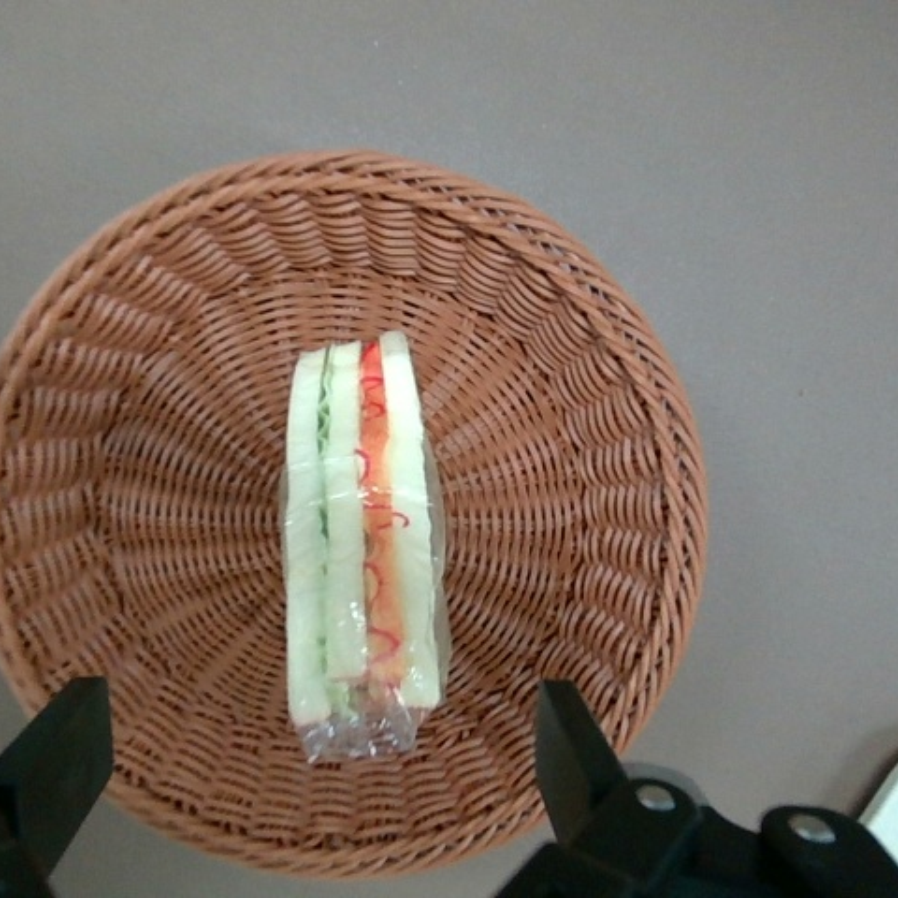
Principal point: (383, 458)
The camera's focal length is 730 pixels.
where's the sandwich relative to the fingertips? xyz in m, axes x right, y down, z forward
(0.005, -0.026, 0.064)
